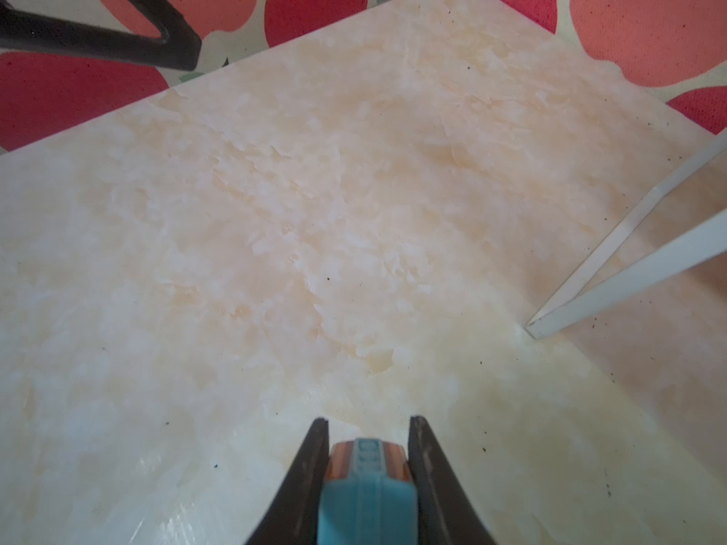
How far back from the lens is the bench @ (258, 236)?
Roughly 0.270m
What's the camera depth reading for the teal-topped car @ (366, 495)?
Roughly 0.064m
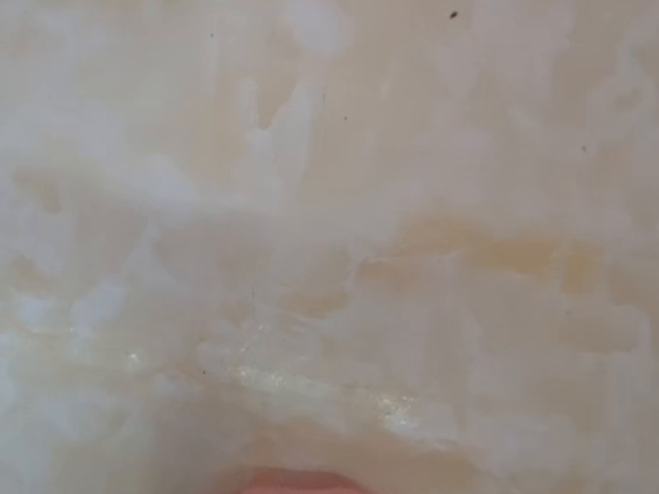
How far back from the lens is the tabletop @ (224, 199)?
Roughly 0.132m
What's the camera depth reading for the point at (213, 162)?
Roughly 0.133m
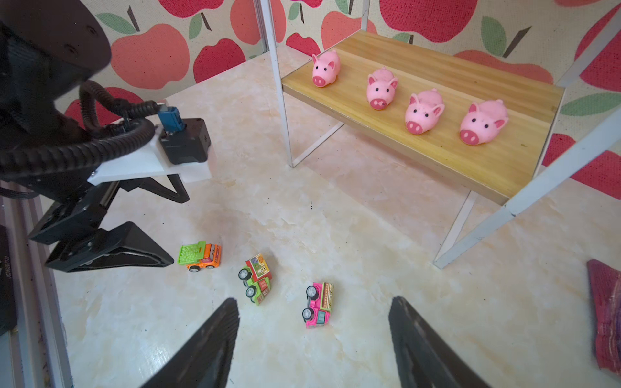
How far back from the lens is the point at (295, 125)?
Roughly 0.496m
What's the camera depth reading for the point at (430, 360)?
Roughly 0.064m
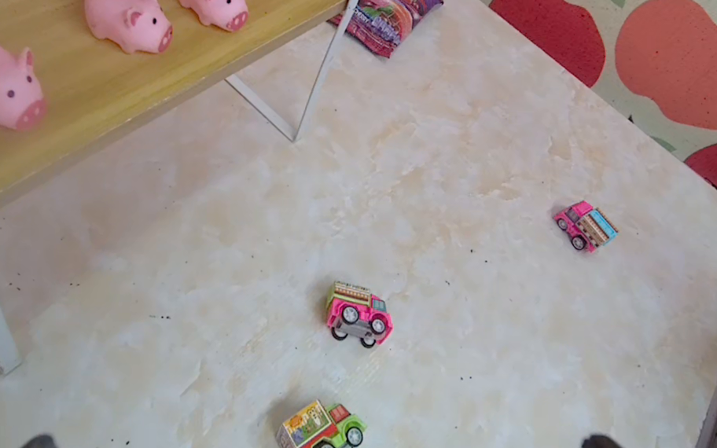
How far back from the lens is the pink striped car @ (586, 226)?
Roughly 0.531m
What's the camera depth reading for the green sticker car @ (320, 438)?
Roughly 0.353m
